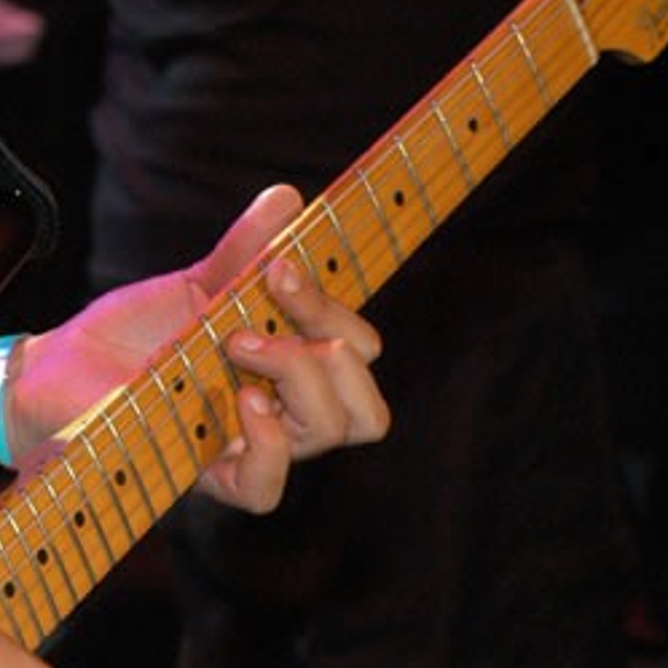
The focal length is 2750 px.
Prompt: Please tell me the depth of the fret wire at [36, 575] as seen from the camera. (in metres) Number only.
Response: 1.1

Prompt: What's the camera's distance to the surface at [135, 57]? (in metres) Number only.
Response: 1.7

Prompt: In this picture, how far from the camera is the surface at [199, 532]? (in metres) Number only.
Response: 1.8

Prompt: i need the depth for the surface at [288, 122]
(in metres) Number only.
Response: 1.6

Prompt: Estimate how far from the lens the surface at [406, 6] is. (in metres) Number only.
Response: 1.6

